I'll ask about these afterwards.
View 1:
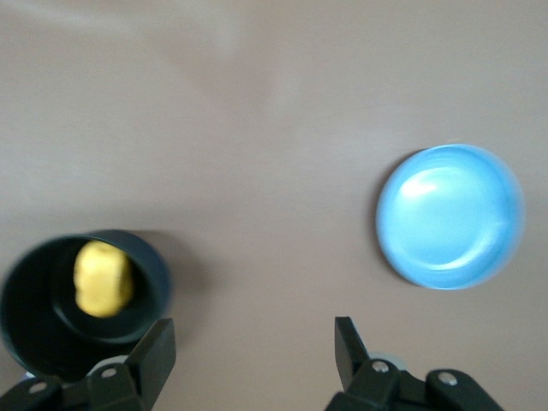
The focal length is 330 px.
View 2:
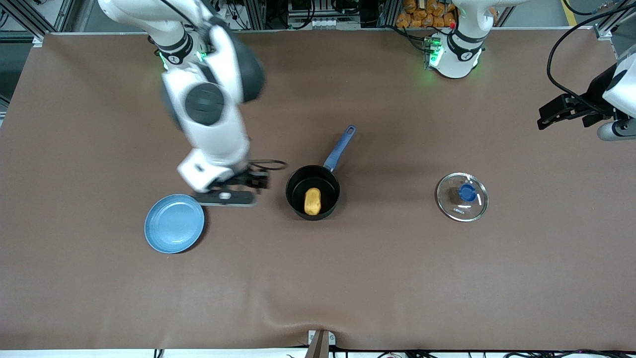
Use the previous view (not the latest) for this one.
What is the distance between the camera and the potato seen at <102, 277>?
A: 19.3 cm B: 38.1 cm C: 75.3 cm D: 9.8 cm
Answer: B
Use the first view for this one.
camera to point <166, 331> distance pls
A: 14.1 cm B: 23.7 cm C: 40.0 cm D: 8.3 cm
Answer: A
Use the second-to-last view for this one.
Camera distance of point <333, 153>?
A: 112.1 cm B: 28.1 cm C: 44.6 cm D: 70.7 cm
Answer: C
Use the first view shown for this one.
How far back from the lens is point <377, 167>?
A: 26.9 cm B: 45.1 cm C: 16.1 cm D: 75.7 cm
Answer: B
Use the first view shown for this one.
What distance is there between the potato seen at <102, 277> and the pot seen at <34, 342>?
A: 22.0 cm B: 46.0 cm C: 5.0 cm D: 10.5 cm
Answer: D
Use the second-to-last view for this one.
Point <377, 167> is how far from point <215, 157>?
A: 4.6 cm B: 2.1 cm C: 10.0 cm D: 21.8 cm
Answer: D
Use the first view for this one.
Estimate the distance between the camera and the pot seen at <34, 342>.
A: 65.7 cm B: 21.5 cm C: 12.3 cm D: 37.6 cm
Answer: D
